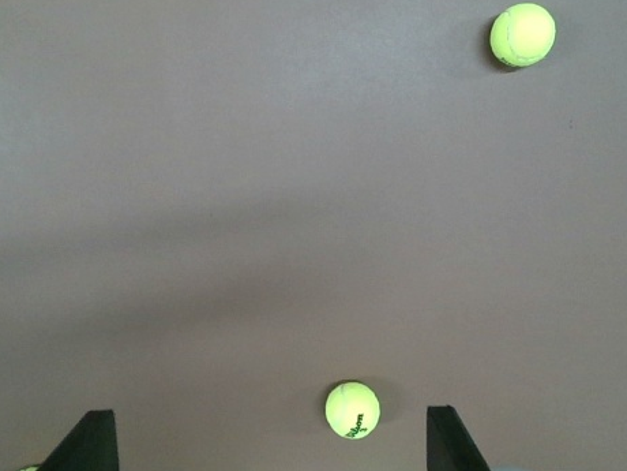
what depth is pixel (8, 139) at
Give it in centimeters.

approximately 62.3 cm

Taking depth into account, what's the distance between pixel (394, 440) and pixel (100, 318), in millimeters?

approximately 419 mm

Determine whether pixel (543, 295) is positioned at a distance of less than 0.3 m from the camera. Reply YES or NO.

NO

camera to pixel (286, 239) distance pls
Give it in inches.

approximately 25.7 in

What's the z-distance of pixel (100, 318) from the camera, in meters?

approximately 0.673 m

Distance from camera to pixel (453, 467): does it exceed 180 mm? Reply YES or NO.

NO

